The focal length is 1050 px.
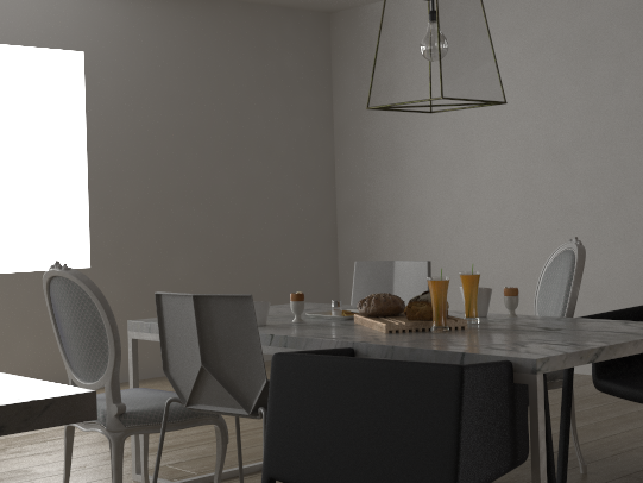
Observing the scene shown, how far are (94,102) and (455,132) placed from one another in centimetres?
224

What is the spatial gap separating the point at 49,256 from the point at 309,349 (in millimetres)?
3609

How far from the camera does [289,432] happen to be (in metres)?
2.67

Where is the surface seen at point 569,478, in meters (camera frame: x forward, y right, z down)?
(3.73, 0.86, 0.82)

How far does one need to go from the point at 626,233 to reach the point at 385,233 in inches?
70.5

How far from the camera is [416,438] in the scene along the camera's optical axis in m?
2.46

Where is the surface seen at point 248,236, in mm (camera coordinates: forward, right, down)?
(6905, -477, -36)

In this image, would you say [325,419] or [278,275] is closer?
[325,419]

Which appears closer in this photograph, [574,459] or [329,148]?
[574,459]

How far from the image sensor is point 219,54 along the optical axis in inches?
265

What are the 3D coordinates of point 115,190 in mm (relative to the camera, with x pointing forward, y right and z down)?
(6202, -1221, -300)

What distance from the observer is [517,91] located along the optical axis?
630 cm

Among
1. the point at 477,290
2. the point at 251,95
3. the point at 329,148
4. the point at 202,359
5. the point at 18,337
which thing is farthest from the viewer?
the point at 329,148

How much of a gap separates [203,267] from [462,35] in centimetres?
376

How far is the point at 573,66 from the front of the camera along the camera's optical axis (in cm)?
602

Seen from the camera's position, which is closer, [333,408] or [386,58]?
[333,408]

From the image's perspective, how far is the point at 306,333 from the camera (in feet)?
10.6

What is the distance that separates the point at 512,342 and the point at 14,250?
4051mm

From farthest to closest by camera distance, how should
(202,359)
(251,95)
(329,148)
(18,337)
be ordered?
(329,148) → (251,95) → (18,337) → (202,359)

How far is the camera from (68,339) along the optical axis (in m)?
3.26

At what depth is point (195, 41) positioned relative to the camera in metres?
6.61

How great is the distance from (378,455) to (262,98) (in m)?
4.74

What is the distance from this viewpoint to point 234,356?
2857 millimetres
